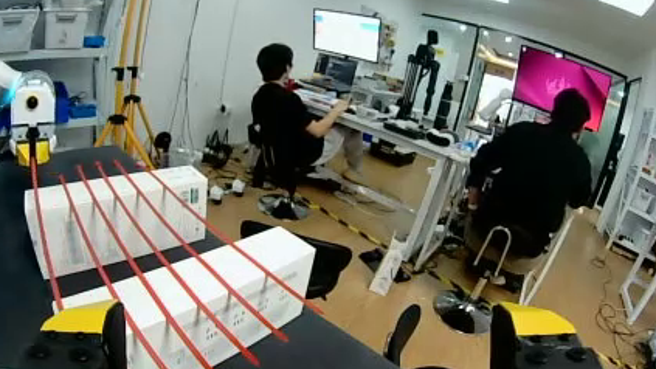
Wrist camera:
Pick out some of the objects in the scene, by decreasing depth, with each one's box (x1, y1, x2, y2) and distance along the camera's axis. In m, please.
- computer monitor: [313, 8, 382, 64], 2.340 m
- white storage bin: [45, 8, 88, 48], 1.287 m
- black office chair: [240, 220, 352, 299], 0.849 m
- white box: [23, 167, 208, 279], 0.341 m

